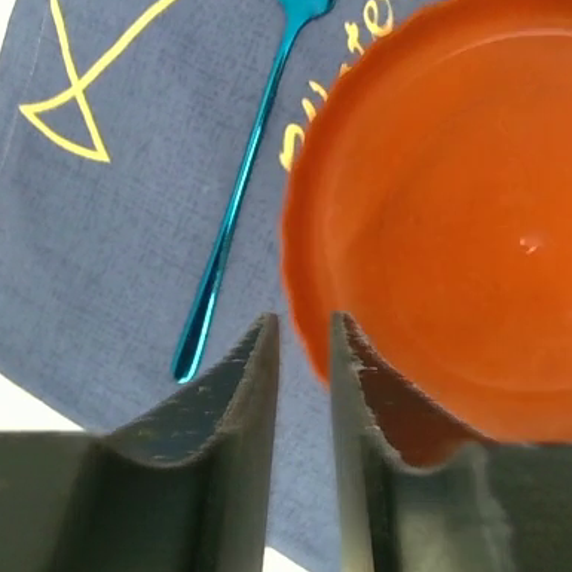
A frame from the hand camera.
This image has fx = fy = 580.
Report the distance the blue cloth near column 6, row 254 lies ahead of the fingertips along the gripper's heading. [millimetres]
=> 84 millimetres
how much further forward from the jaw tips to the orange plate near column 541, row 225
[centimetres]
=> 5.8 centimetres
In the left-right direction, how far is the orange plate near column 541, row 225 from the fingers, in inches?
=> 3.3 inches right
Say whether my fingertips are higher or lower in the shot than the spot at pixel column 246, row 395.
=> higher
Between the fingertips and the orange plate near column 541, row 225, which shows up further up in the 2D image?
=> the orange plate near column 541, row 225
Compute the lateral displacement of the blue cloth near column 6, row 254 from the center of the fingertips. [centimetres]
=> 13.7 centimetres left
